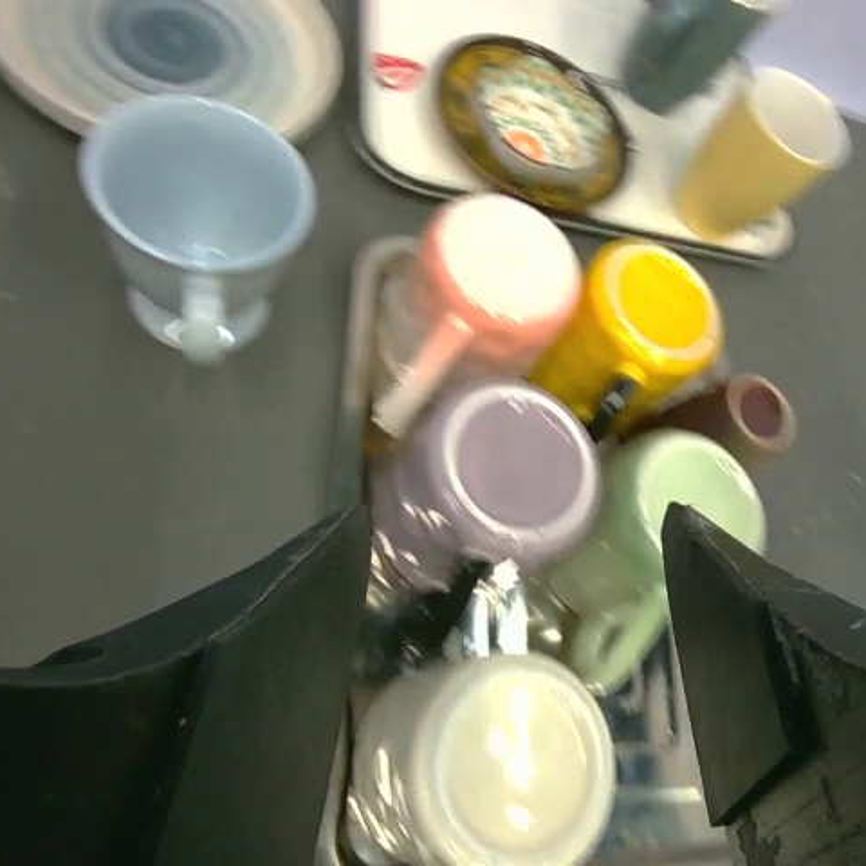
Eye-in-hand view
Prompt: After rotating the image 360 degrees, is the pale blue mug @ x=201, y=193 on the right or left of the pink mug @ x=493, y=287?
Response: left

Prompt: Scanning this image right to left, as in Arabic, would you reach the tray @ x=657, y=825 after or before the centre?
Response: before

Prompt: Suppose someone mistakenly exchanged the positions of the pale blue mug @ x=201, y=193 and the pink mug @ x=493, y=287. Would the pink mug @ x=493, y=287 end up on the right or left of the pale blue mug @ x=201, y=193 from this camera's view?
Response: left

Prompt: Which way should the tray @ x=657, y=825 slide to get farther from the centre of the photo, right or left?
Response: right

